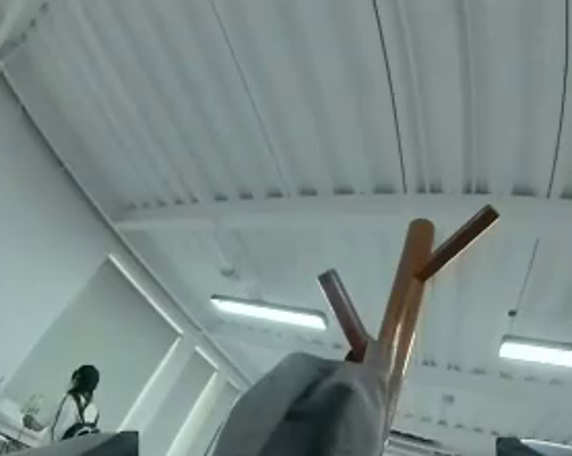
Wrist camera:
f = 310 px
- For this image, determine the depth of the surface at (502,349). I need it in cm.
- 159.4cm
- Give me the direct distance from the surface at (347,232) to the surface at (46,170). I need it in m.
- 2.726m
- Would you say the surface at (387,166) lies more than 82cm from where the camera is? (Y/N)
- Y
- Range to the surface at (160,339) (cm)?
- 371.8cm
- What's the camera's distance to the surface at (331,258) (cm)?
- 226.0cm
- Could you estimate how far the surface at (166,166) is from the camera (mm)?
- 2382mm
